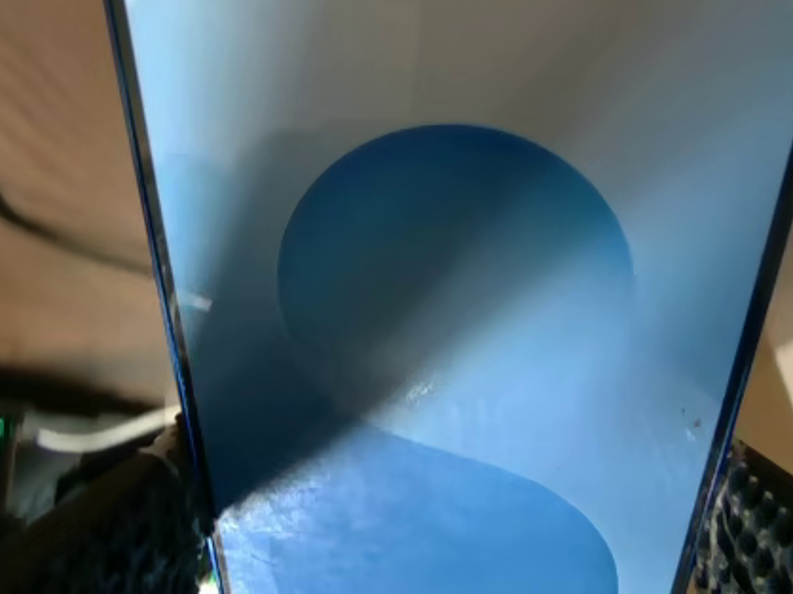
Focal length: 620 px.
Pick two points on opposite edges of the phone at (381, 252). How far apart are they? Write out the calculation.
True span ≈ 7.6 cm
Edge pixels: (154, 252), (780, 252)
Span in pixels = 780 − 154 = 626 px
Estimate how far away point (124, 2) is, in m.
0.064
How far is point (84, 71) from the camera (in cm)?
17.7
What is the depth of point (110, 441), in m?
0.587
